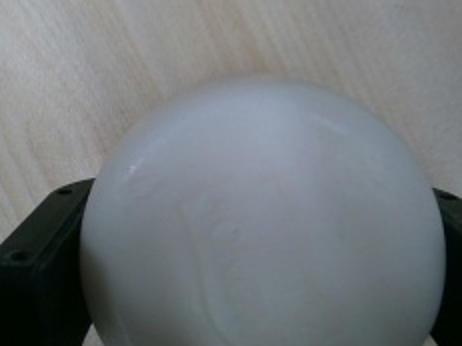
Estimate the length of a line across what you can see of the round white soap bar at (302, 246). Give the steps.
Actual size ~ 6.1 cm
Edges: (83, 246), (443, 246)
Apparent size = 443 - 83 = 360 px
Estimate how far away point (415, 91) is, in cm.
11.3
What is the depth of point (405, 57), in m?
0.112
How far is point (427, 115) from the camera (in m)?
0.114
